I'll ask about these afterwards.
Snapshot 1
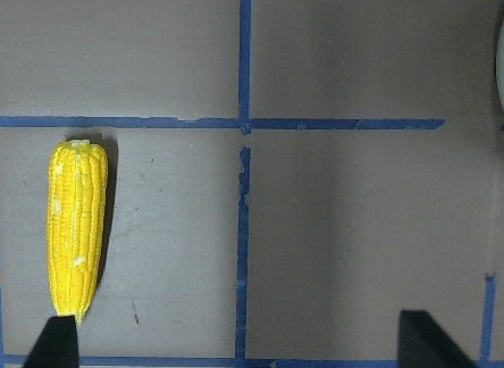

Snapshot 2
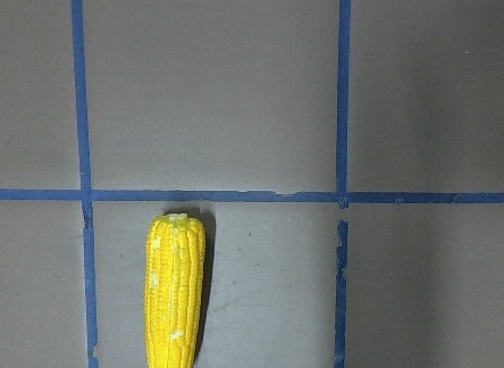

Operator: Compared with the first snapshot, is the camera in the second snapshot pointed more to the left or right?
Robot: Left.
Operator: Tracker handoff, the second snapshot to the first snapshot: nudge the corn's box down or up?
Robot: Up.
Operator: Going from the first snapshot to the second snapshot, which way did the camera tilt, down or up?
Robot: Up.
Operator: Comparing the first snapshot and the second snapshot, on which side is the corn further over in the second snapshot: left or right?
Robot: Right.
